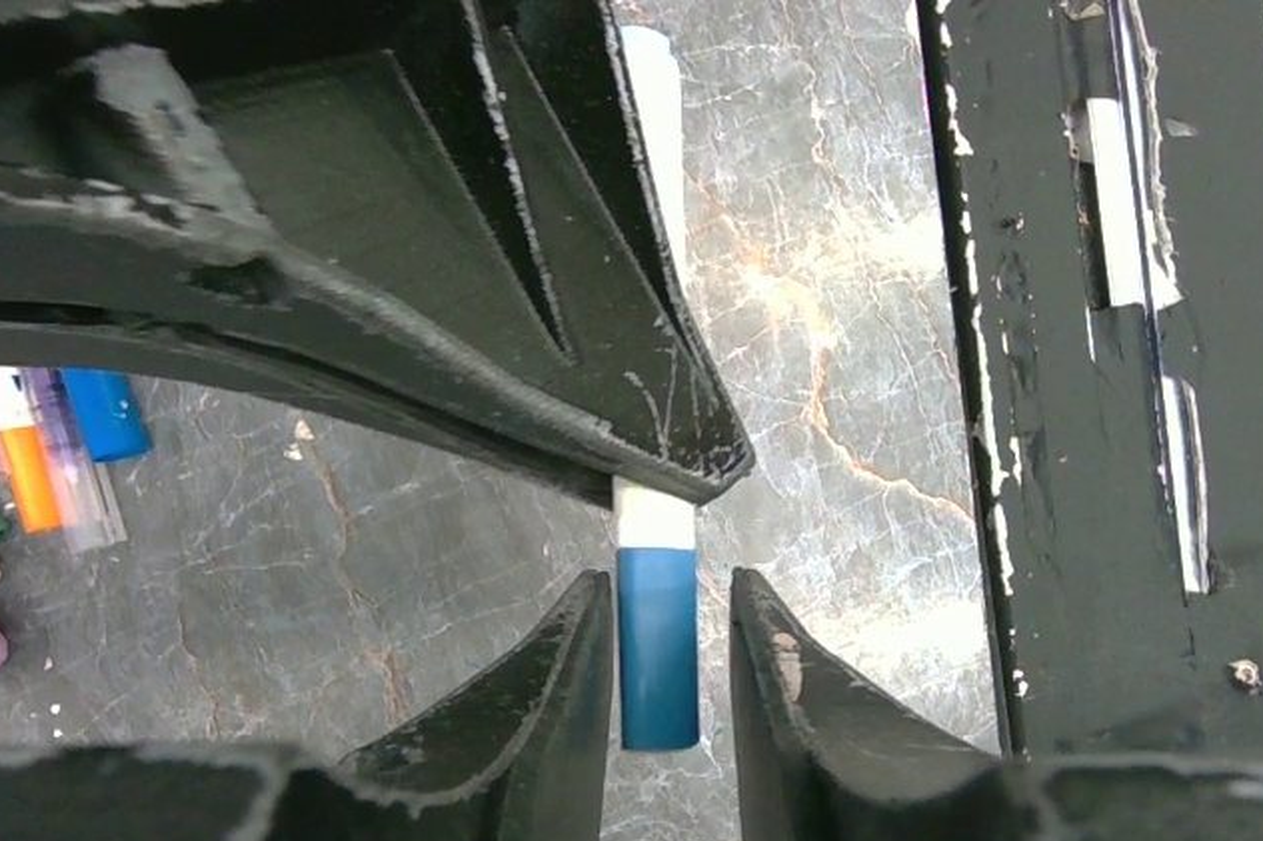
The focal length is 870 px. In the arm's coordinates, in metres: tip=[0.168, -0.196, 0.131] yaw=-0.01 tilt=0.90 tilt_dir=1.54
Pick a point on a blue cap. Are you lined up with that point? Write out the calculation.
Blue cap: pixel (656, 648)
Going straight down, the gripper lands at: (669, 589)
Offset right in the image ≈ -0.003 m
Offset up in the image ≈ -0.007 m
Image right, in the arm's axes = (cos(yaw), sin(yaw)) = (cos(-0.01), sin(-0.01)) = (1.000, -0.010)
Image up, in the arm's axes = (-sin(yaw), cos(yaw)) = (0.010, 1.000)
Move = offset right × image right + offset up × image up = -0.003 × (1.000, -0.010) + (-0.007) × (0.010, 1.000) = (-0.003, -0.007) m
Goal = tip + move = (0.168, -0.196) + (-0.003, -0.007) = (0.165, -0.203) m
Length of the move = √((-0.003)² + (-0.007)²) = 0.008 m
Lined up (within 0.02 m)? 0.008 < 0.02, so yes
